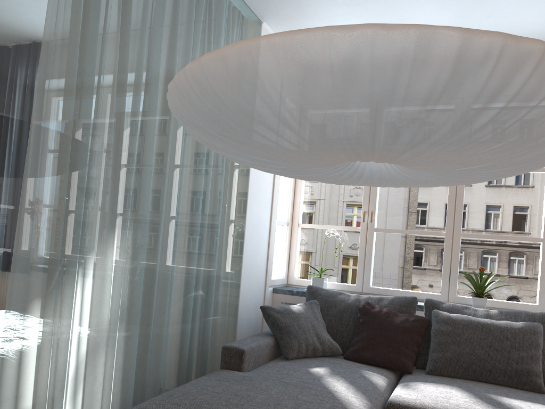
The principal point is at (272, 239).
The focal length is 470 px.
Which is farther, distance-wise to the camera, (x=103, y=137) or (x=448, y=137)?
(x=103, y=137)

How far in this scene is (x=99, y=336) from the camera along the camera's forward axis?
213 centimetres

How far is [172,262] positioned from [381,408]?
4.45 ft

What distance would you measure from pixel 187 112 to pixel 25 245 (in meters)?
0.82

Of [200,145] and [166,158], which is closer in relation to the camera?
[166,158]

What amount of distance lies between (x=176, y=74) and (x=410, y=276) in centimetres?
5888

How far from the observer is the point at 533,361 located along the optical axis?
2778 mm

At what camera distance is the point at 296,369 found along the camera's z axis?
2795 mm

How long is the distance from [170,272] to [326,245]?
6124 centimetres

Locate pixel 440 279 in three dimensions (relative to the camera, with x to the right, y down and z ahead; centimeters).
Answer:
(2021, 479, 5646)

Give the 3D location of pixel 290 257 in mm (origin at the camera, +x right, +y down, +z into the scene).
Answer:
(162, 160, 4287)

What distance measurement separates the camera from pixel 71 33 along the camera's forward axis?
1.86 m

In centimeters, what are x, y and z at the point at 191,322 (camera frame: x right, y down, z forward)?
(-49, 50, 284)

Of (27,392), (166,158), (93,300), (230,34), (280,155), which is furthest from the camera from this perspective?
(230,34)

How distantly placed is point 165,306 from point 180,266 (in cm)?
25

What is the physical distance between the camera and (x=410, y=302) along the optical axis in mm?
3306

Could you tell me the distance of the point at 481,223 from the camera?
54.4 meters

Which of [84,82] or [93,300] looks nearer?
[84,82]

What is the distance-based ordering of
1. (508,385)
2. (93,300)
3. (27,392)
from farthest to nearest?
(508,385), (93,300), (27,392)

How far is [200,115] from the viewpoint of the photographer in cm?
142

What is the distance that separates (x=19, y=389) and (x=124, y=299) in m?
0.62

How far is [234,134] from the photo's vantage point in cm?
145

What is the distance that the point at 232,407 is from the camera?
2.05 metres
